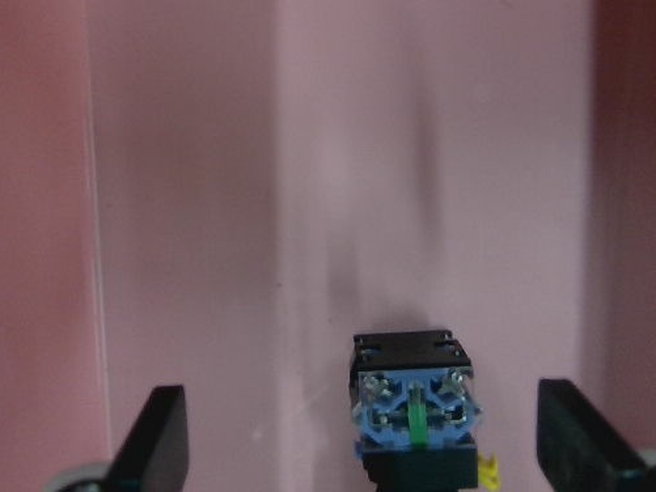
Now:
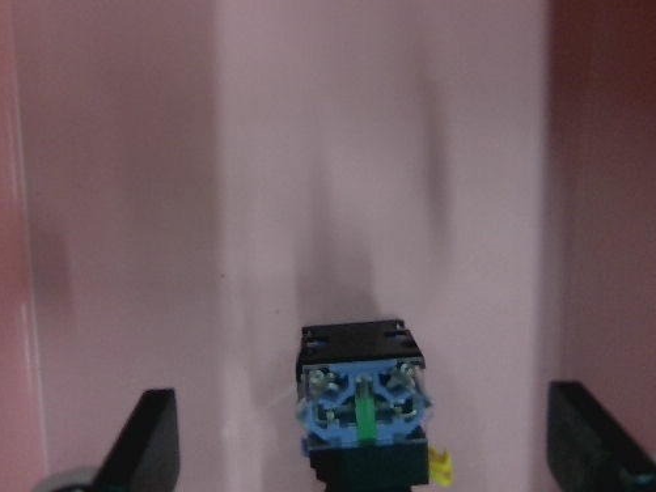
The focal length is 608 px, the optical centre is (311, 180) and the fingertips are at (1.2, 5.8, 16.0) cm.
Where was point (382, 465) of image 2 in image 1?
[433, 468]
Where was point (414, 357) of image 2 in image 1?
[463, 366]
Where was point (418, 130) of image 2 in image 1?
[465, 148]
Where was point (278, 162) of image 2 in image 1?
[332, 179]
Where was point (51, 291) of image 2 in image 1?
[118, 290]
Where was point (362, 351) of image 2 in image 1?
[413, 359]
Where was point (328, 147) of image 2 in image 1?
[379, 165]
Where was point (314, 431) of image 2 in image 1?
[369, 434]
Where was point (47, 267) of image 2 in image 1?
[115, 267]
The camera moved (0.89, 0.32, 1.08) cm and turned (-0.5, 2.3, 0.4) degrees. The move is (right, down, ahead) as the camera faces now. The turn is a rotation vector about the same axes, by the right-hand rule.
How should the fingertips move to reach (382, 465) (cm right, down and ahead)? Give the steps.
Match in image 1: (433, 468)
Lens distortion: small
Corrected for the turn = (433, 468) rotated by (0.5, -2.3, -0.4) degrees = (409, 459)
Disparity in x = 409 − 382 = 27 px
Pixels from centre = 409 − 311 = 98 px
Depth = (focal length × move right − pixels from centre × move ahead) ÷ disparity = (608 × 0.89 − 98 × 1.08) ÷ 27 = (541.12 − 105.84) ÷ 27 = 435.28 ÷ 27 = 16.1 cm
Right of the camera = (x − centre x) × depth ÷ focal length = (382 − 311) × 16.1 ÷ 608 = 1.9 cm
Down from the camera = (y − centre y) × depth ÷ focal length = (465 − 180) × 16.1 ÷ 608 = 7.5 cm
Offset = (right, down, depth) − fingertips = (1.9, 7.5, 16.1) − (1.2, 5.8, 16.0) = (0.7, 1.7, 0.1) cm
Between the fingers? no
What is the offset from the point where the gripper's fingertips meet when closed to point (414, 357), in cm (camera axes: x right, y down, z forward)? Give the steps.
Match in image 1: (463, 366)
Lens distortion: small
Corrected for the turn = (463, 366) rotated by (0.5, -2.3, -0.4) degrees = (438, 358)
Disparity in x = 438 − 414 = 24 px
Pixels from centre = 438 − 311 = 127 px
Depth = (focal length × move right − pixels from centre × move ahead) ÷ disparity = (608 × 0.89 − 127 × 1.08) ÷ 24 = (541.12 − 137.16) ÷ 24 = 403.96 ÷ 24 = 16.8 cm
Right of the camera = (x − centre x) × depth ÷ focal length = (414 − 311) × 16.8 ÷ 608 = 2.8 cm
Down from the camera = (y − centre y) × depth ÷ focal length = (357 − 180) × 16.8 ÷ 608 = 4.9 cm
Offset = (right, down, depth) − fingertips = (2.8, 4.9, 16.8) − (1.2, 5.8, 16.0) = (1.6, -0.9, 0.8) cm
Between the fingers? maybe
